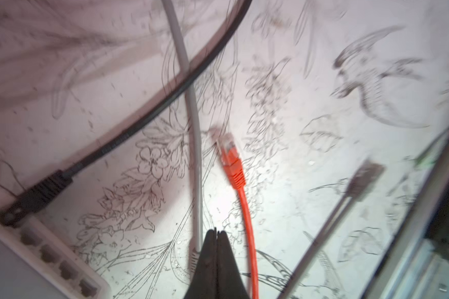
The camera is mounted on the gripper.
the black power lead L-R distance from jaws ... Left 10.8 cm
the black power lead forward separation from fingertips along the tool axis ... 1.8 cm
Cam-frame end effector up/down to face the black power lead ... Up
